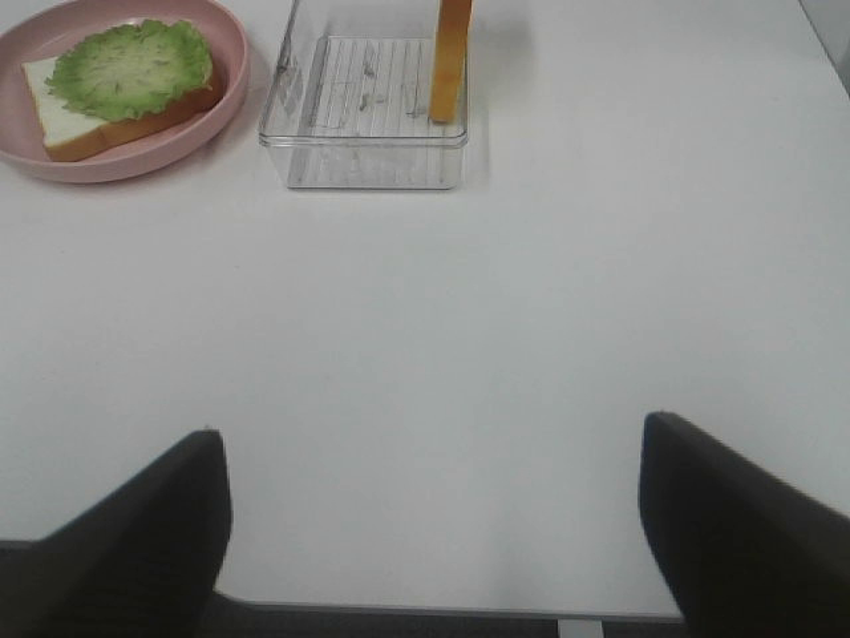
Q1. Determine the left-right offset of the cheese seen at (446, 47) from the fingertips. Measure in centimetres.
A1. 2.1 right

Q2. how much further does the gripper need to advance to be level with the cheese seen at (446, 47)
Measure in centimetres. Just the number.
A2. 35.8

